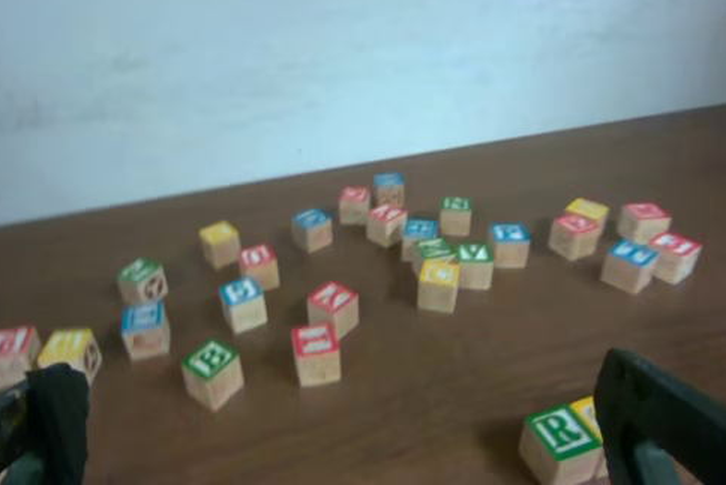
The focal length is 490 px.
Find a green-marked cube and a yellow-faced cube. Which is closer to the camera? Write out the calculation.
Green-marked cube: pixel (560, 445), depth ≈ 27.1 cm
Yellow-faced cube: pixel (71, 349), depth ≈ 35.7 cm
Depths: 27.1 < 35.7
Closer to the camera: green-marked cube
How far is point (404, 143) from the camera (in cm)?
68.5
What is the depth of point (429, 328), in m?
0.397
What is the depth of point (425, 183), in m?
0.617
